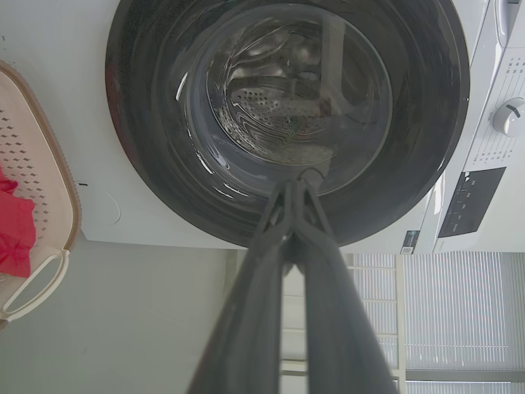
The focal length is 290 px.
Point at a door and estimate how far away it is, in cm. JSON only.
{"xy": [156, 143], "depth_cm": 44.1}
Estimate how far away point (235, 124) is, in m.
0.512
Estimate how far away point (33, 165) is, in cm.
42.5
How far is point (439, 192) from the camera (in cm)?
51.5
